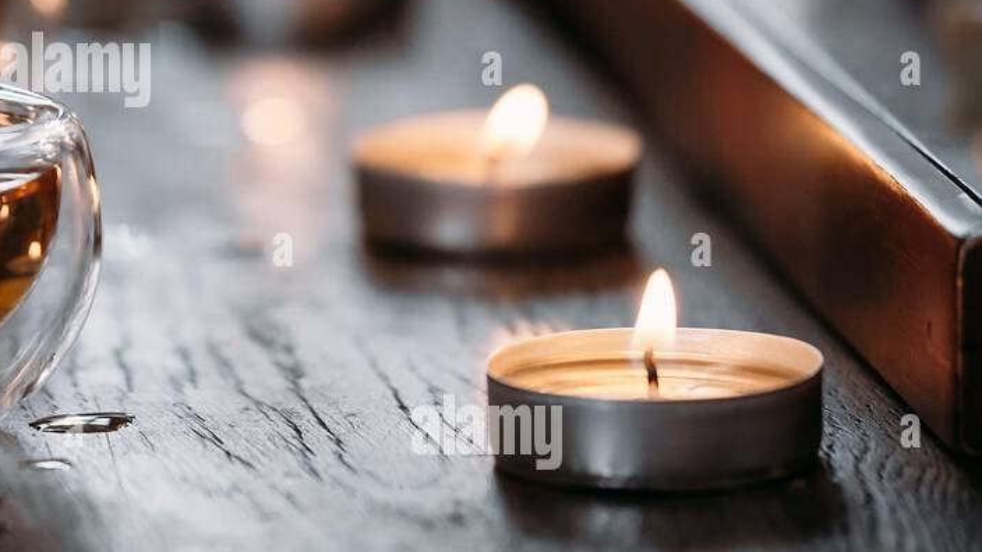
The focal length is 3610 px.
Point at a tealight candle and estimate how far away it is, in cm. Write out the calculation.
Pixel: (656, 404)
Opposite edges: (493, 404), (819, 404)
Span in pixels = 819 - 493 = 326 px
Real span ~ 4.0 cm
Distance = focal length * real span / span in pixels = 3610 * 4.0 / 326 = 44.3 cm
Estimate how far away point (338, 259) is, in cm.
54.4
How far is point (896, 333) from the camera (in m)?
0.475
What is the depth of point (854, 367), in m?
0.488
